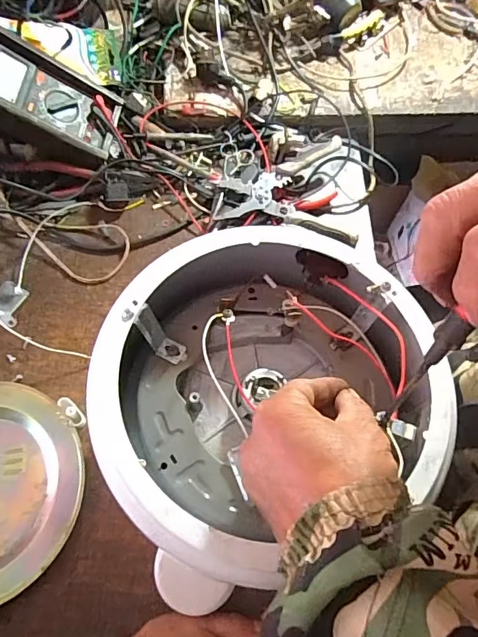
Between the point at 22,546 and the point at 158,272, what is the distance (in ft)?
0.947

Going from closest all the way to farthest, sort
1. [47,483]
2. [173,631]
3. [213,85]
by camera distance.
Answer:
[173,631], [47,483], [213,85]

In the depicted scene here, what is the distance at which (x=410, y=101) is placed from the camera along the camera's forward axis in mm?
684

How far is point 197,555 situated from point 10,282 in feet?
1.355

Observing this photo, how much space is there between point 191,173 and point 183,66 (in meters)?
0.192

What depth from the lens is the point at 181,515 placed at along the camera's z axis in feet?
0.931

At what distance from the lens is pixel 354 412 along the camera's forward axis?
0.292m

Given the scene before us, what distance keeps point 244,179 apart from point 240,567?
46.4 centimetres

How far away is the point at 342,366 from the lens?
402 millimetres

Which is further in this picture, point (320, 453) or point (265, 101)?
point (265, 101)

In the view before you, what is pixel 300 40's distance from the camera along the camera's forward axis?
2.267ft

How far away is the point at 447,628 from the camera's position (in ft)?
0.653

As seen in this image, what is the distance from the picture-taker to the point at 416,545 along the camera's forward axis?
0.666 feet

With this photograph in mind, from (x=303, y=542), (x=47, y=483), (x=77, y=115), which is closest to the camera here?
(x=303, y=542)

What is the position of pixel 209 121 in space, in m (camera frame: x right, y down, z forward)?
(-0.041, -0.280, 0.666)

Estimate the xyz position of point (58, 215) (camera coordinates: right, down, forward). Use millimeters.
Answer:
(-232, -132, 600)

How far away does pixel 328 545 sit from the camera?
0.733 ft

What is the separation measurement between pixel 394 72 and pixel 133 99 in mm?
384

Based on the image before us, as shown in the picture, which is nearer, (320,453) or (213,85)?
(320,453)

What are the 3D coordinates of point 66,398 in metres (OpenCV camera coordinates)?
(-0.179, 0.083, 0.490)

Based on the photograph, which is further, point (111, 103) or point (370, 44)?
point (370, 44)

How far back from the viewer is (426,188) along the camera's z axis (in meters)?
1.176

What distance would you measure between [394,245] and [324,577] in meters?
1.323
